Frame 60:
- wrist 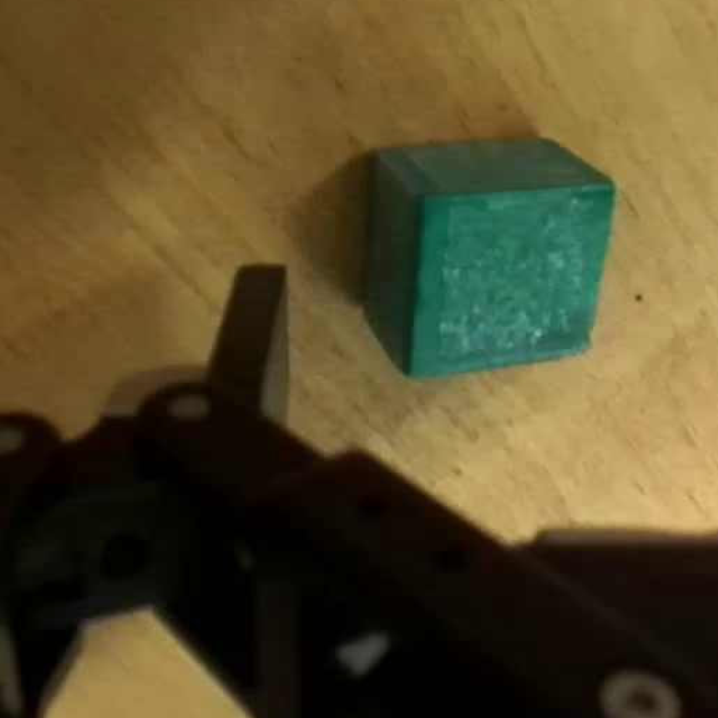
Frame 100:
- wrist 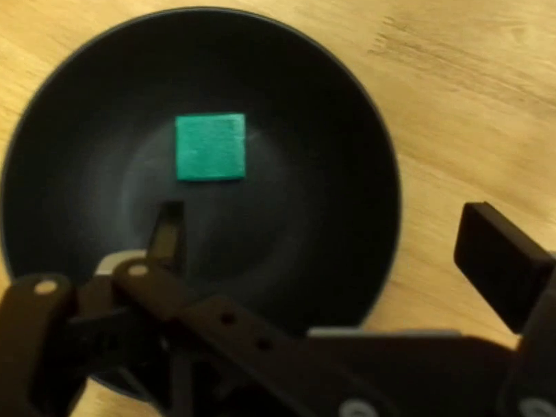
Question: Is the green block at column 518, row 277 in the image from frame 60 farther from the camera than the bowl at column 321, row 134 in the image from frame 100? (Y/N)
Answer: N.

